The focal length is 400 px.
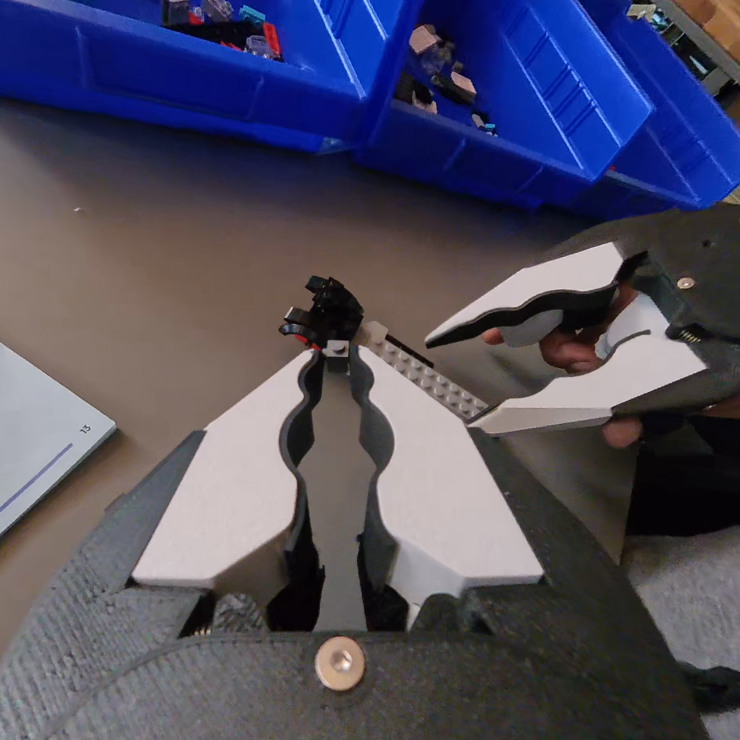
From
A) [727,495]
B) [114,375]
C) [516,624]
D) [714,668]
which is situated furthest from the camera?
[727,495]

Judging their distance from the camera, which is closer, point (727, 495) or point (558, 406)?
point (558, 406)

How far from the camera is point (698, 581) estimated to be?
0.212 m

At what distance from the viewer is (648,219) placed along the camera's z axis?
8.47 inches

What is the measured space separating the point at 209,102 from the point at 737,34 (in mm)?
1480

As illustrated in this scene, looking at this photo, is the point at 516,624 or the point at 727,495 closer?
the point at 516,624

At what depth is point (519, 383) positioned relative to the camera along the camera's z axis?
272 mm

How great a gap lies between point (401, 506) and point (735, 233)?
0.711 feet

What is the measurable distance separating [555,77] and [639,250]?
257 millimetres

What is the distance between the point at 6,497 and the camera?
0.380 ft

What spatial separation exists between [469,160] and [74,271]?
0.257 meters

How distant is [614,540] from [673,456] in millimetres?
103

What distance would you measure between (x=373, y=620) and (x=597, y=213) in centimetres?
43.4

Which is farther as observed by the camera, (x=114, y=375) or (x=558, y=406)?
(x=558, y=406)

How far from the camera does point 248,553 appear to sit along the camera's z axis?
64mm

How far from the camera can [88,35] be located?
16.4 centimetres

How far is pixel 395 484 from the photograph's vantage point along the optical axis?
3.14 inches

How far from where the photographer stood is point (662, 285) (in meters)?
0.201

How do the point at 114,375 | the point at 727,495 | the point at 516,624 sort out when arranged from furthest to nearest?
the point at 727,495
the point at 114,375
the point at 516,624

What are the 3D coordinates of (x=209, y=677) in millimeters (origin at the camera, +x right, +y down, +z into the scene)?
(-20, 38, 45)

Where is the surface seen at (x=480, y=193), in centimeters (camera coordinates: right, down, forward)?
(8.4, -13.8, 33.7)

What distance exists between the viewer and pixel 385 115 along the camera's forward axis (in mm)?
246

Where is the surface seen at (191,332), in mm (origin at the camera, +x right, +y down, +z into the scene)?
(-82, -16, 176)
